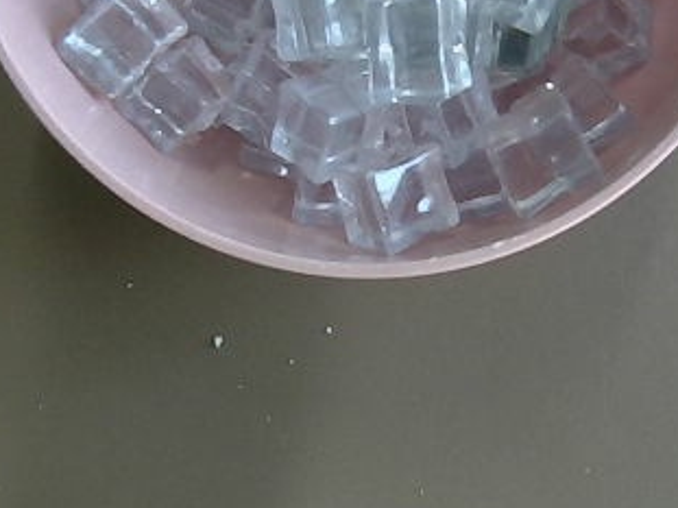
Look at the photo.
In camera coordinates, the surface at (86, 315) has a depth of 34.9 cm.
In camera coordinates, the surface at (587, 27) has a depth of 28.4 cm.
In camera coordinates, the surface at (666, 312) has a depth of 32.7 cm.
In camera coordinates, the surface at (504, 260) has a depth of 33.3 cm.
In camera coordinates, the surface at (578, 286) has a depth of 33.0 cm.
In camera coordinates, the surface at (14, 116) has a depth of 35.3 cm.
